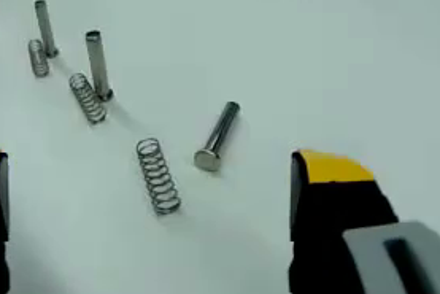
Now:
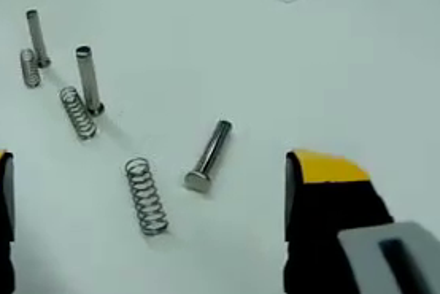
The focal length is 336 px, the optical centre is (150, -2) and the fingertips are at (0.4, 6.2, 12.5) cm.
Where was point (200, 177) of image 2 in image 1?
[210, 155]
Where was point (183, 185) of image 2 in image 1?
[193, 164]
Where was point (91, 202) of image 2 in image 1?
[101, 185]
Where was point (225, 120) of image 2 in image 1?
[233, 101]
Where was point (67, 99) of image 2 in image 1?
[76, 85]
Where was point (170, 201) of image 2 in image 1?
[181, 179]
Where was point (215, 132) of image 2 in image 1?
[223, 113]
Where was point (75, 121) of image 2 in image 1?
[85, 106]
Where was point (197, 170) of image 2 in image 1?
[207, 148]
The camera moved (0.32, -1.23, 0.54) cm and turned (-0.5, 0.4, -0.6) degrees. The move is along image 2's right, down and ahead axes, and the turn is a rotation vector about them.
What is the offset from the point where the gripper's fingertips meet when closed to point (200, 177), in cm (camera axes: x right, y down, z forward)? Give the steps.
Same point in image 1: (210, 155)
Lens distortion: too large to triangulate
Depth ≈ 17.6 cm
Right of the camera ≈ 3.0 cm
Down from the camera ≈ 10.5 cm
Offset = (right, down, depth) − fingertips = (3.0, 10.5, 17.6) − (0.4, 6.2, 12.5) = (2.6, 4.3, 5.1) cm
Between the fingers? no
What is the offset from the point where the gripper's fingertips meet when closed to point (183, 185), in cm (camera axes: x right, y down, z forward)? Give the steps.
Same point in image 1: (193, 164)
Lens distortion: too large to triangulate
Depth ≈ 18.5 cm
Right of the camera ≈ 2.1 cm
Down from the camera ≈ 11.6 cm
Offset = (right, down, depth) − fingertips = (2.1, 11.6, 18.5) − (0.4, 6.2, 12.5) = (1.7, 5.4, 6.0) cm
Between the fingers? no
